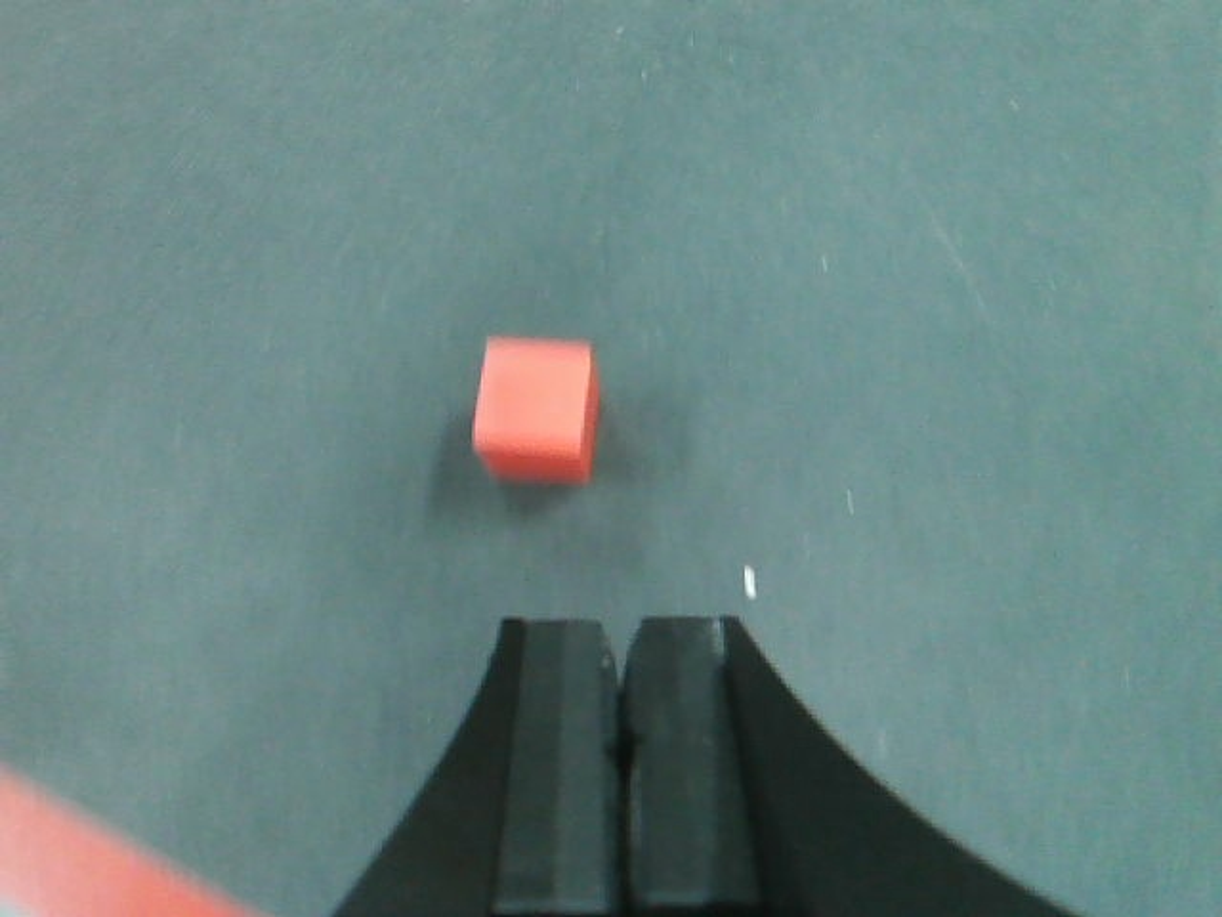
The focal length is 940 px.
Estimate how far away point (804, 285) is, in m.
0.354
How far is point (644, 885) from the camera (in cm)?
7.8
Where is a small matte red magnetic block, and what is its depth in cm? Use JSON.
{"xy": [537, 405], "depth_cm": 30.5}
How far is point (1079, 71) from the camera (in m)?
0.384
